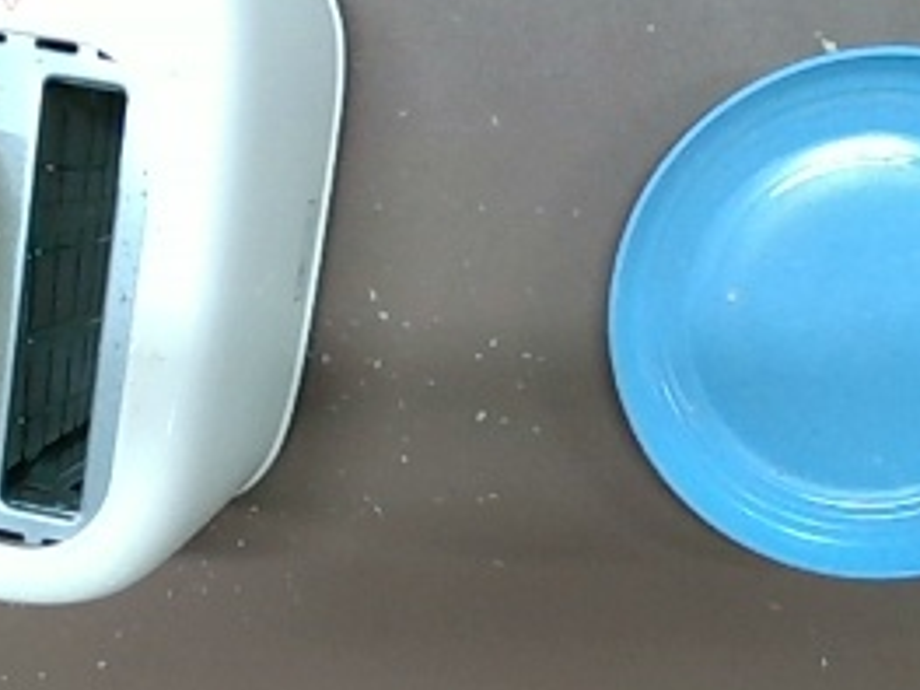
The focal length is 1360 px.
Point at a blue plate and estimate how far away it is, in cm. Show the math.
Location: (893, 302)
Endpoints: (886, 47), (886, 576)
Size in pixels = 576 − 47 = 529 px
True size ≈ 19.8 cm
Distance = focal length × true size / size in pixels = 1360 × 19.8 / 529 = 50.9 cm
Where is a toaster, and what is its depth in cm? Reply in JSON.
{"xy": [148, 40], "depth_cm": 37.8}
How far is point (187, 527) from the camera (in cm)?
42.6
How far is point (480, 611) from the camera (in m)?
0.562
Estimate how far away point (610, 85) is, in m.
0.522
